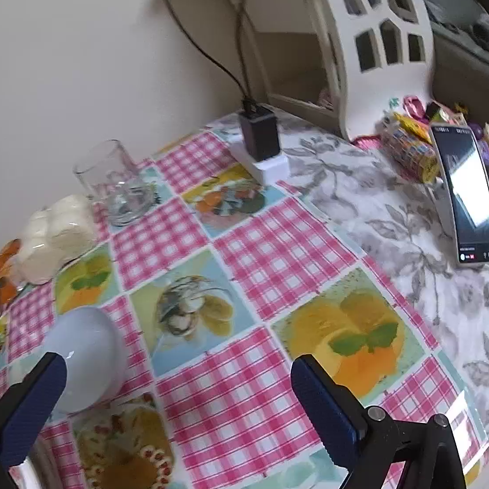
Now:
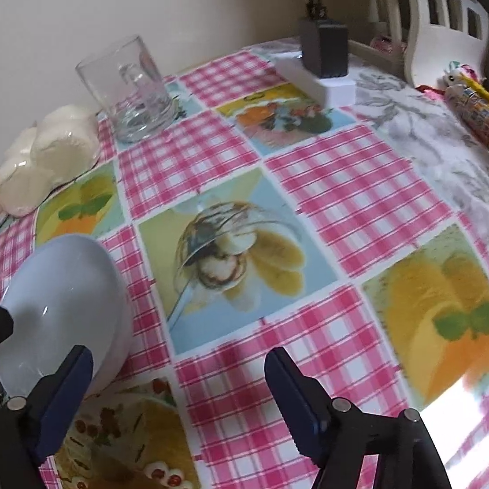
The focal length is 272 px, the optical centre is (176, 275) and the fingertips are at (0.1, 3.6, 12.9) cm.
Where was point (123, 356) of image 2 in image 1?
[122, 381]
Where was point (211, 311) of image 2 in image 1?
[176, 349]
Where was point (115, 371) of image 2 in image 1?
[116, 390]
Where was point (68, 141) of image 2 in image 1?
[74, 230]
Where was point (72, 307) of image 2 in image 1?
[88, 351]
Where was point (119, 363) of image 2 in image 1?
[119, 385]
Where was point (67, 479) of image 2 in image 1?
[88, 468]
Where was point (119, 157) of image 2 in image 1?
[113, 239]
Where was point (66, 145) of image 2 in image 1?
[73, 233]
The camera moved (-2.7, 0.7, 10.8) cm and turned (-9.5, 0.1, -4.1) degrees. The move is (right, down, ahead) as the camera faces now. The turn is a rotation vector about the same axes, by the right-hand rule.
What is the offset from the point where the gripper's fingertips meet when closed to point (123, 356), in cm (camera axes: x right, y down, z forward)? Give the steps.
Same point in image 1: (122, 381)
Lens distortion: too large to triangulate
Depth by eye ≈ 13.7 cm
Right of the camera ≈ -2.8 cm
Down from the camera ≈ 4.3 cm
From the fingertips = (right, down, depth) − fingertips = (-2.8, 4.3, 13.7) − (0.1, 3.6, 12.9) = (-2.9, 0.7, 0.8) cm
If I closed now, would that point be between the fingertips? maybe
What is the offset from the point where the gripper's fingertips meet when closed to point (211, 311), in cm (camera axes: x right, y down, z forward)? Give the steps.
Same point in image 1: (176, 349)
Lens distortion: small
With the camera's turn undone = (176, 349) rotated by (9.5, -0.1, 4.1) degrees = (172, 302)
Shift in x = 172 − 211 = -39 px
Pixels from centre = 172 − 176 = -4 px
Depth = (focal length × move right − pixels from centre × move ahead) / shift = (272 × (-2.7) − (-4) × 10.8) / (-39) = (-734.4 − (-43.2)) / (-39) = -691.2 / (-39) = 17.7 cm
Right of the camera = (x − centre x) × depth / focal length = (211 − 176) × 17.7 / 272 = 2.3 cm
Down from the camera = (y − centre y) × depth / focal length = (311 − 275) × 17.7 / 272 = 2.3 cm
From the fingertips = (right, down, depth) − fingertips = (2.3, 2.3, 17.7) − (0.1, 3.6, 12.9) = (2.2, -1.3, 4.8) cm
If I closed now, would that point be between the fingertips? no
